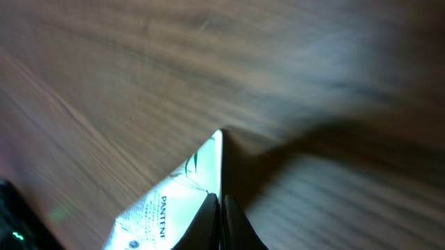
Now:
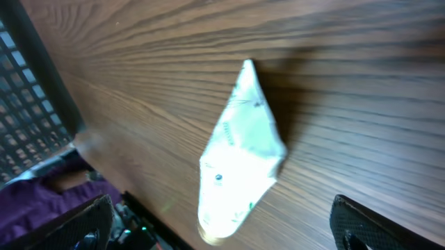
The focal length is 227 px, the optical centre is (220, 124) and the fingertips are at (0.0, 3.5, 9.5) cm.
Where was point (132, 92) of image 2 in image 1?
[48, 80]
